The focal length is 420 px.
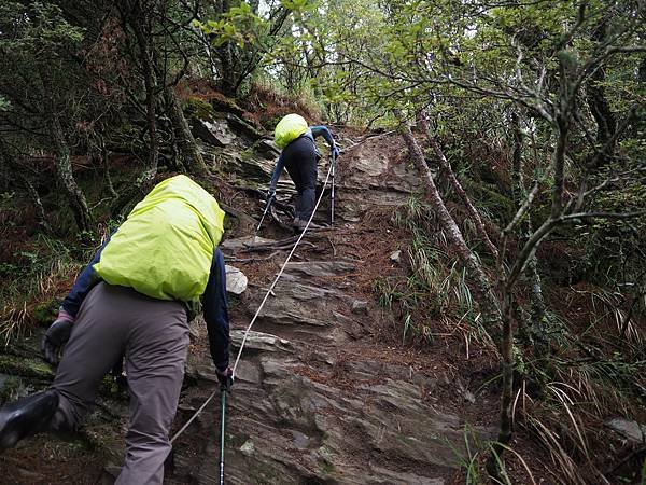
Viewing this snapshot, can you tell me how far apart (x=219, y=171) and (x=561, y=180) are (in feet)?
20.9

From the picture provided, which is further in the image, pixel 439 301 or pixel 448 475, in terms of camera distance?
pixel 439 301

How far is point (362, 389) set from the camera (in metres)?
3.72

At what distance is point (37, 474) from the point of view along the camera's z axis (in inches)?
124

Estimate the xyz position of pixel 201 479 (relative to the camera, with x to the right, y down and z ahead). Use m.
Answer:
(-0.89, 1.74, 3.09)

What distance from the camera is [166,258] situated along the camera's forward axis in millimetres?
2424

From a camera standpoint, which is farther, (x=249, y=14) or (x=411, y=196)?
(x=411, y=196)

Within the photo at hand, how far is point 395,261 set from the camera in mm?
5574

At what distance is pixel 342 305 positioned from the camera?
480cm

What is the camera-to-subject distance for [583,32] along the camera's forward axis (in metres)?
4.16

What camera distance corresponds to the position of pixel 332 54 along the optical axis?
3023mm

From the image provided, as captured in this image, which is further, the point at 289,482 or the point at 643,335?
the point at 643,335

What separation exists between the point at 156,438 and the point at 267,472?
103 cm

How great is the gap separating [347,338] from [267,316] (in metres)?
0.93

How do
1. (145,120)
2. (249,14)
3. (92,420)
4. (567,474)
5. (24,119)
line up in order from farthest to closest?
1. (145,120)
2. (24,119)
3. (92,420)
4. (567,474)
5. (249,14)

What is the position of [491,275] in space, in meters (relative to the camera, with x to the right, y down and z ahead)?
(2.21, 0.43, 5.50)

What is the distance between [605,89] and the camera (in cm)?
430

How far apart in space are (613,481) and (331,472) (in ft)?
6.69

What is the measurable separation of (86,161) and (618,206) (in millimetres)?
7451

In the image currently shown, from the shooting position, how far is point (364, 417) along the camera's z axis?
3.45m

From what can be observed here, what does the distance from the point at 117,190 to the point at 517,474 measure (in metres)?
6.49

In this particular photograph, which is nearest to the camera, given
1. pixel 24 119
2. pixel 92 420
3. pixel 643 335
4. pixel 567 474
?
pixel 567 474

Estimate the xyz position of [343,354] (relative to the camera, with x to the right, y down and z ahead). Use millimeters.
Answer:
(208, 1105, 4152)
